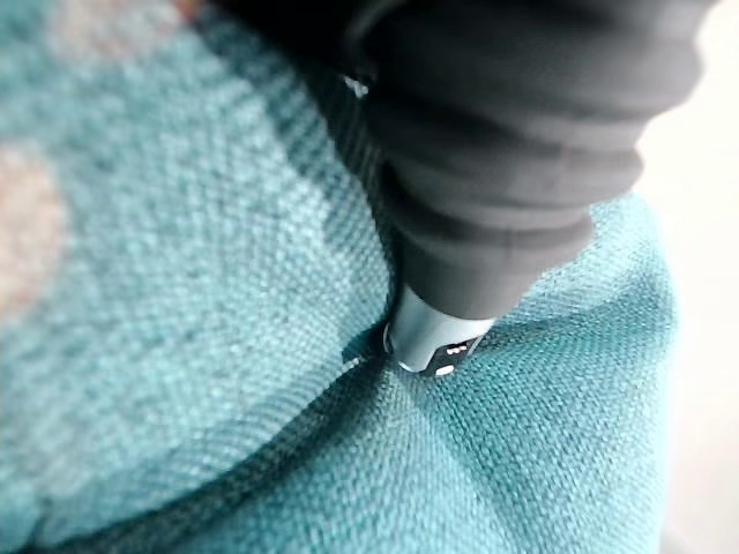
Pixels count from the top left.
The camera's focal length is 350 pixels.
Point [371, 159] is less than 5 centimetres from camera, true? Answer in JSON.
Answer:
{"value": false}
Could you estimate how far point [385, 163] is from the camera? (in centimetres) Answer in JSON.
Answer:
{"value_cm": 7.6}
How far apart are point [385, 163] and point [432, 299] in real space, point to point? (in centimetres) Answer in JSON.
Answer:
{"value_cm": 3.2}
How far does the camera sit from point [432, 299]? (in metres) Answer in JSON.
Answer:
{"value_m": 0.080}
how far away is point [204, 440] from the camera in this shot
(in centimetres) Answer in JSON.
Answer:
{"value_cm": 7.0}
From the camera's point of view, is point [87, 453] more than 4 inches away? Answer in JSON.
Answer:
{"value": false}
